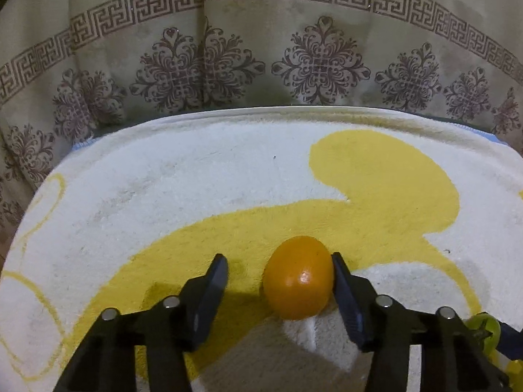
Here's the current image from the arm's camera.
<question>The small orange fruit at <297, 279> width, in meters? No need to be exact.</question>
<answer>0.03 m</answer>
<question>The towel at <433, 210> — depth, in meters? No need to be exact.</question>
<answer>0.16 m</answer>
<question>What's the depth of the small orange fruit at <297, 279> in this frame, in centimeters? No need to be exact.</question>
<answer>10 cm</answer>
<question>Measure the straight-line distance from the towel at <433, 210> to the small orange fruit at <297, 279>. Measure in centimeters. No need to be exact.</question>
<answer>14 cm</answer>
